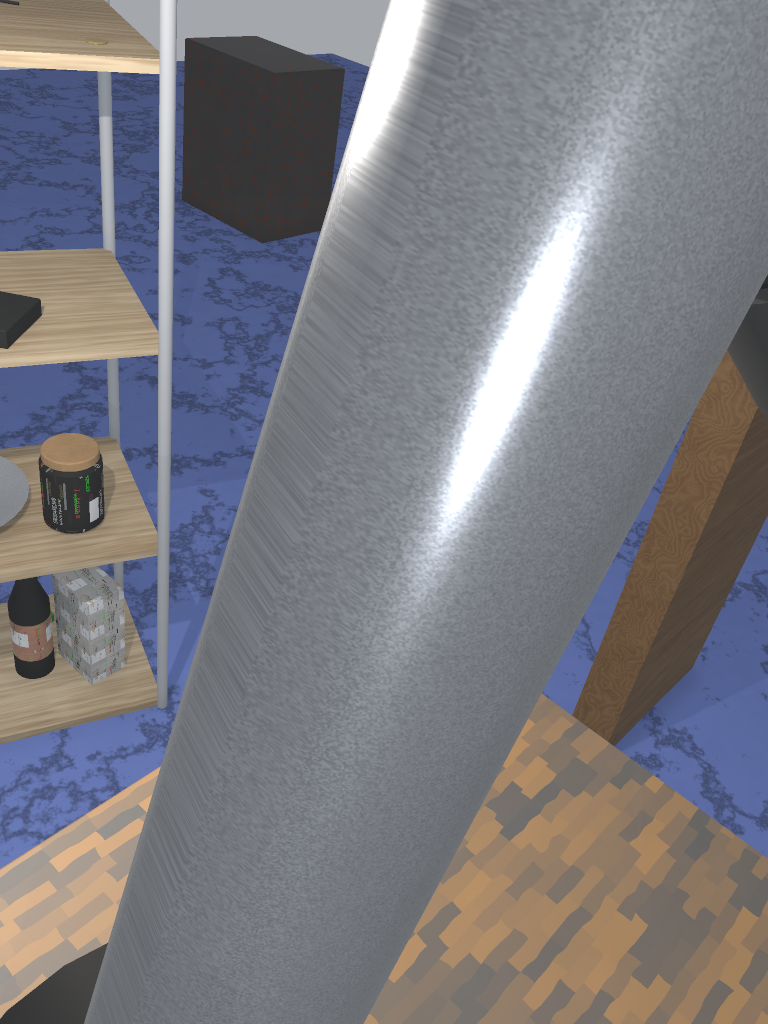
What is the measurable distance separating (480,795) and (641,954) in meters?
0.435

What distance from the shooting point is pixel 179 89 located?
4.484 meters

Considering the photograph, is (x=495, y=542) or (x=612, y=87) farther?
(x=495, y=542)

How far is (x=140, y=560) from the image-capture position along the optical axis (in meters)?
1.747

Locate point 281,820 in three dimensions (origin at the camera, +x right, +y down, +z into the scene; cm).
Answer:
(-1.7, 5.0, 15.0)

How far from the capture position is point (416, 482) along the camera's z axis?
12.0cm

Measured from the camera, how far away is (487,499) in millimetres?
120

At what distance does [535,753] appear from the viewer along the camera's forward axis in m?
0.632

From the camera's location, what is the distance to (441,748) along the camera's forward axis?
5.66 inches

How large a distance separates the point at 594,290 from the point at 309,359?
0.135 feet

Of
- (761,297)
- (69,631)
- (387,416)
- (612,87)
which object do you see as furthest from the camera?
(69,631)

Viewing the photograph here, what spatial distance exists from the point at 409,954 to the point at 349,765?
0.416m

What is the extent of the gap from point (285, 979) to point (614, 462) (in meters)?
0.113

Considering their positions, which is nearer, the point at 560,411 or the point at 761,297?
the point at 560,411

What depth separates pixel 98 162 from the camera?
11.418 feet

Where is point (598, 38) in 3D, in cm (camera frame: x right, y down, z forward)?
(2.2, -4.9, 9.6)

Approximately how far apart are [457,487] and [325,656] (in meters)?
0.034

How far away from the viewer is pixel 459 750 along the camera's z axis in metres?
0.145

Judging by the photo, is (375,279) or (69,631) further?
(69,631)

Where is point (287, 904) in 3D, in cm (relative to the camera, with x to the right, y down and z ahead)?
(-1.7, 6.7, 15.9)

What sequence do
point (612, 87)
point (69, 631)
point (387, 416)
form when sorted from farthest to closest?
point (69, 631) → point (387, 416) → point (612, 87)

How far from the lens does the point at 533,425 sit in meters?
0.115

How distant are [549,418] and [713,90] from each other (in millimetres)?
40
